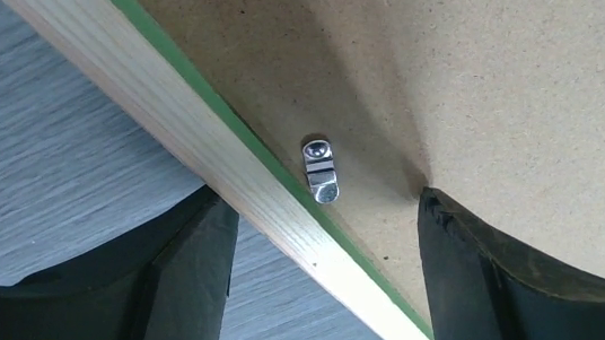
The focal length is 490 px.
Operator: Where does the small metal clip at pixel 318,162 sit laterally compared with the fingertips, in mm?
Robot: left: 2 mm
